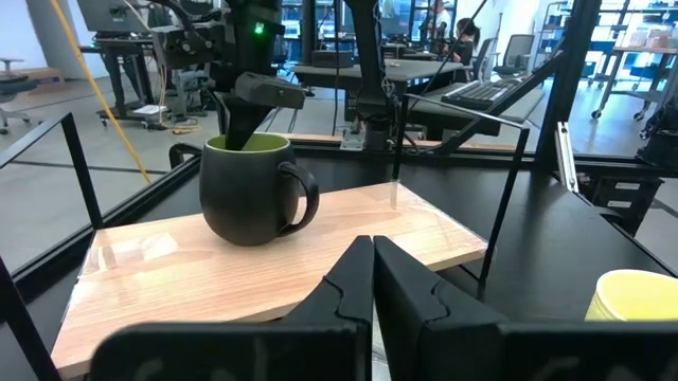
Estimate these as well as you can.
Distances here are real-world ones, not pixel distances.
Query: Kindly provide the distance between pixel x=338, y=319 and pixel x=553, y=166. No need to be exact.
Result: Approximately 792 mm
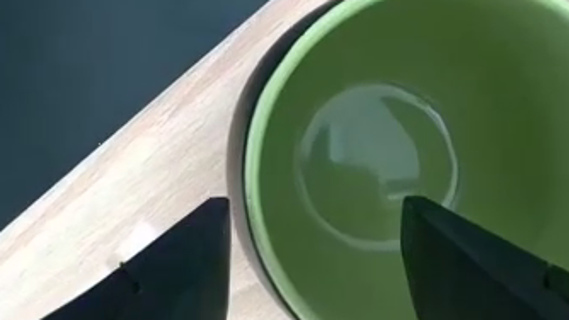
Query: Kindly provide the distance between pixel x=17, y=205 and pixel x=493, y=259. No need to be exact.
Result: Approximately 241 mm
